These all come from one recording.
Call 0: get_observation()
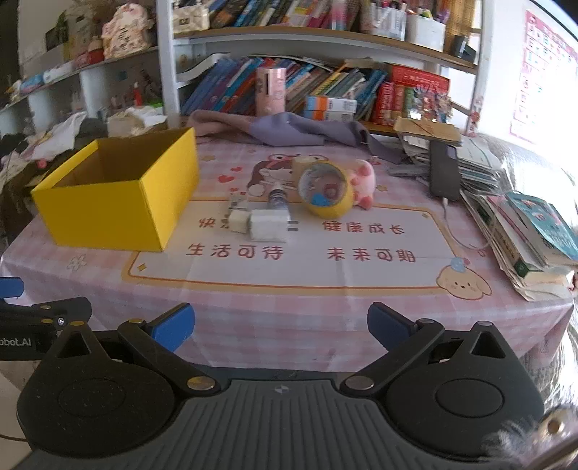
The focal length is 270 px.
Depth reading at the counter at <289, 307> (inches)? 12.0
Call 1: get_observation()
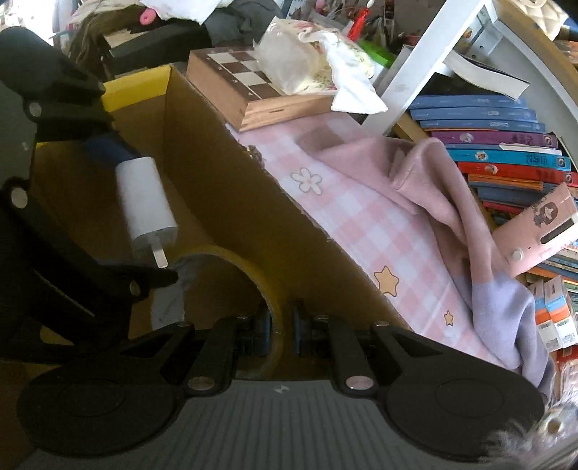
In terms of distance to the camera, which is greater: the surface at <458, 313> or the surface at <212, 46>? surface at <212, 46>
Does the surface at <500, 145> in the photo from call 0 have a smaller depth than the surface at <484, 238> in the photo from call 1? No.
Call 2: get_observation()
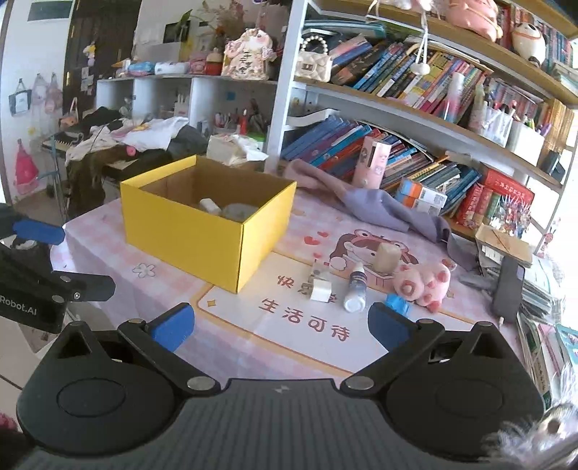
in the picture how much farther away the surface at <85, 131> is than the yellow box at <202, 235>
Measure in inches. 19.1
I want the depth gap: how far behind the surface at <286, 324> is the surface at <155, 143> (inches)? 17.3
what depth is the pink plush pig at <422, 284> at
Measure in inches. 16.3
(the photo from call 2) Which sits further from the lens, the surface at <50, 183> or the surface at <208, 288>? surface at <50, 183>
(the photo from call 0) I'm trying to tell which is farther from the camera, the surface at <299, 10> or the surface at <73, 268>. surface at <299, 10>
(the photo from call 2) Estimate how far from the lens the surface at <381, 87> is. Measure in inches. 26.8
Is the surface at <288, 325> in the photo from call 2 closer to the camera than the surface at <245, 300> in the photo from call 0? No.
